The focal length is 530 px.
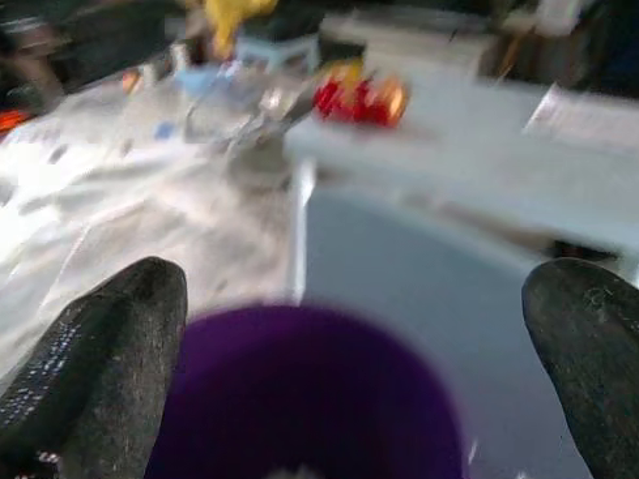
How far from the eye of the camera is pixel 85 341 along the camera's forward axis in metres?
0.067

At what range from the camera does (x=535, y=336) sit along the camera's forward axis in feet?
0.334

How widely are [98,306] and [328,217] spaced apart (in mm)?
476

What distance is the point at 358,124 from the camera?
1081mm

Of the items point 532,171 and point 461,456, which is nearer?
point 461,456

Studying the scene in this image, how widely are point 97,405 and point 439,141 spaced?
1008 millimetres

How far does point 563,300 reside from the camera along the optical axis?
0.293ft

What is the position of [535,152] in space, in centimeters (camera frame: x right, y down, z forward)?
(39.1, -15.9, 96.6)

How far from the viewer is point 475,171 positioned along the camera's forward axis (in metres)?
0.921

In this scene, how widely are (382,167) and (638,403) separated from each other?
2.954ft

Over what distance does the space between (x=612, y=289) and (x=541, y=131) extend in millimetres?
1047

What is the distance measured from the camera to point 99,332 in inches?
2.74

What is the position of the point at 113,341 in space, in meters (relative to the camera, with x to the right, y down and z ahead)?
(-0.027, 0.013, 0.069)

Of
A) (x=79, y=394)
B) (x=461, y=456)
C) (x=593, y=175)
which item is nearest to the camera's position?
(x=79, y=394)

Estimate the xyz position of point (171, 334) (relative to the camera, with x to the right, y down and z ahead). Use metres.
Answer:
(-0.025, 0.016, 0.089)

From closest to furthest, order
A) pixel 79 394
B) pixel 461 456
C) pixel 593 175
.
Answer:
1. pixel 79 394
2. pixel 461 456
3. pixel 593 175

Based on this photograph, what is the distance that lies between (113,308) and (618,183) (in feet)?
3.177

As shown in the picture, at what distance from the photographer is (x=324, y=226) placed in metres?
0.560

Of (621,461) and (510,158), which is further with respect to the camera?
(510,158)

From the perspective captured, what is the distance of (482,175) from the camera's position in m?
0.912

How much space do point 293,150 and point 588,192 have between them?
544 mm

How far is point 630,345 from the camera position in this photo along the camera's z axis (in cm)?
7.2
